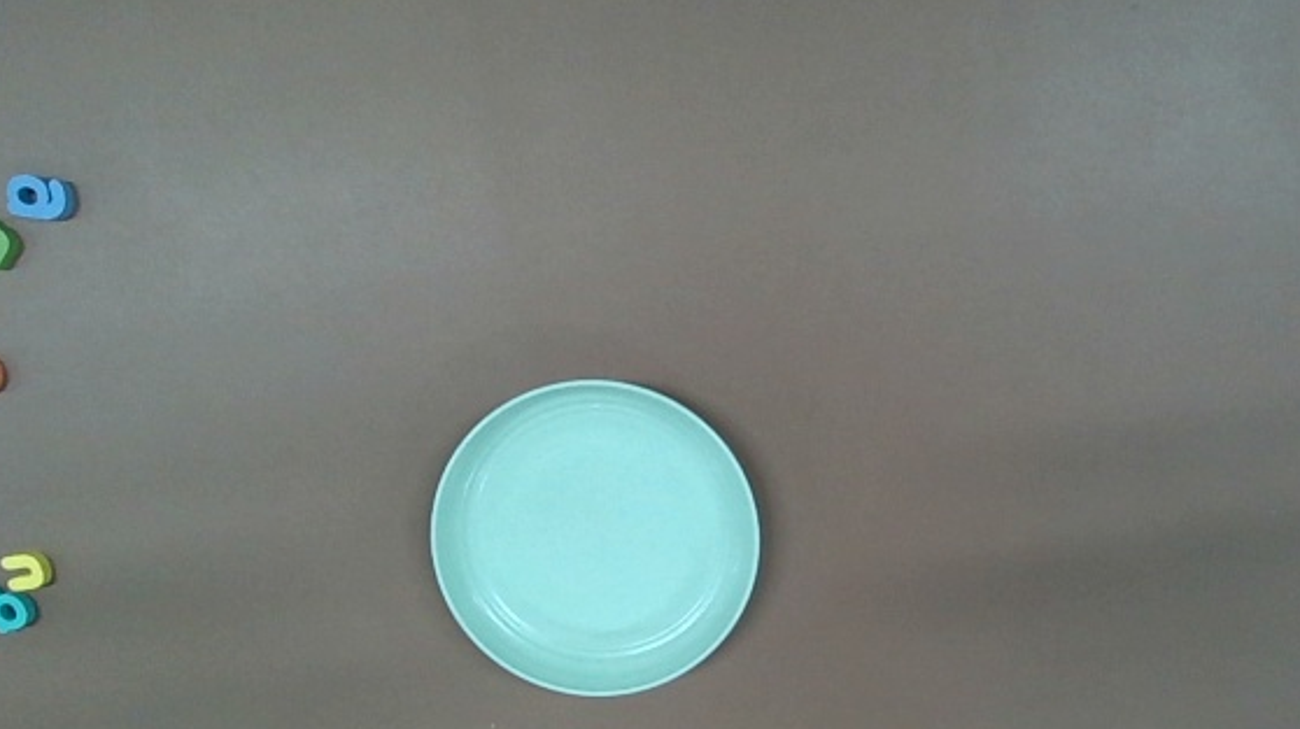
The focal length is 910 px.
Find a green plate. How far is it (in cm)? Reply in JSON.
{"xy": [597, 536], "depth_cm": 56.6}
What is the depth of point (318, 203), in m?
0.530
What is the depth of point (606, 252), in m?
0.536
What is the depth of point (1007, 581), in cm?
57.7
